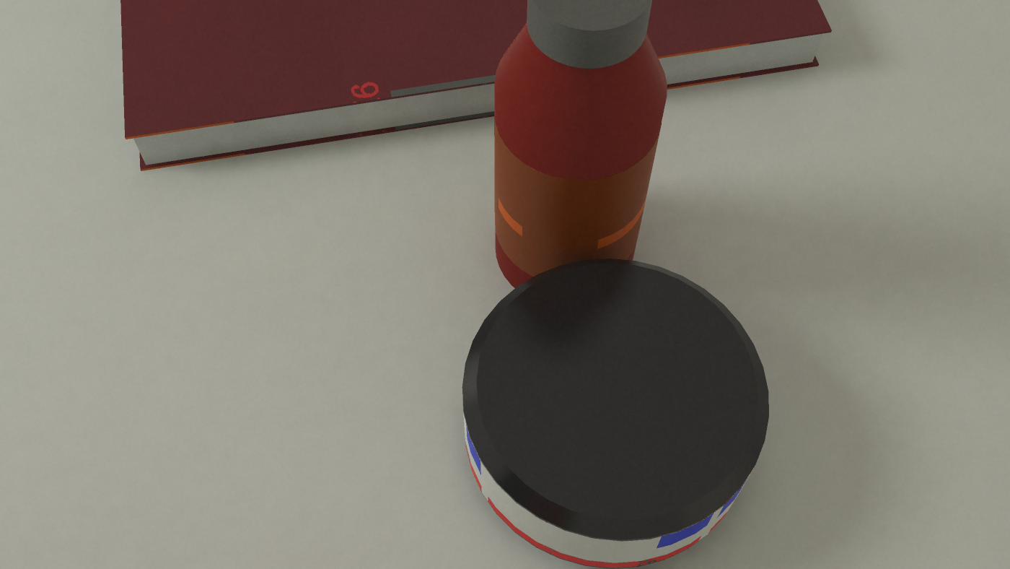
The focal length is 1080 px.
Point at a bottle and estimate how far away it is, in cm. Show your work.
Location: (574, 134)
Opposite edges: (494, 144), (656, 144)
Apparent size = 656 - 494 = 162 px
True size ~ 4.4 cm
Distance from the camera = focal length * true size / apparent size = 1080 * 4.4 / 162 = 29.3 cm
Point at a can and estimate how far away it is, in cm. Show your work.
Location: (612, 411)
Opposite edges: (464, 423), (768, 402)
Apparent size = sqrt((768 - 464)**2 + (423 - 402)**2) = 305 px
True size ~ 8.3 cm
Distance from the camera = focal length * true size / apparent size = 1080 * 8.3 / 305 = 29.4 cm
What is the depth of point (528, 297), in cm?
30.9
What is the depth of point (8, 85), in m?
0.39
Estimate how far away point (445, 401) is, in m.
0.33
